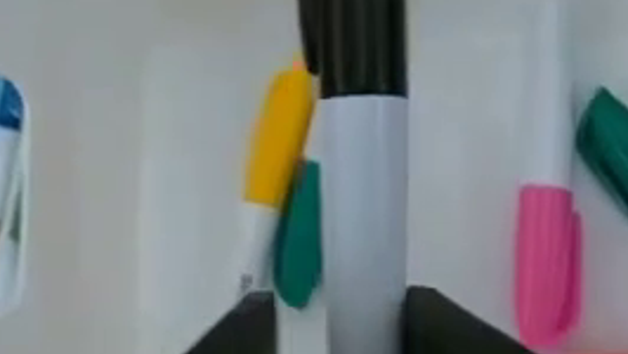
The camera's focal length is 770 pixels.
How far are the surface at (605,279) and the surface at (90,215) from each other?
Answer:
The actual distance between the surface at (605,279) and the surface at (90,215) is close to 13.8 cm.
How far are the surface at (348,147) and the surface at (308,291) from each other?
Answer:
The actual distance between the surface at (348,147) and the surface at (308,291) is close to 11.9 cm.
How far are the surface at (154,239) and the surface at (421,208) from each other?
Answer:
The actual distance between the surface at (154,239) and the surface at (421,208) is close to 8.4 cm.
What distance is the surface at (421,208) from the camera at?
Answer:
From the lens, the surface at (421,208) is about 20.4 cm away.
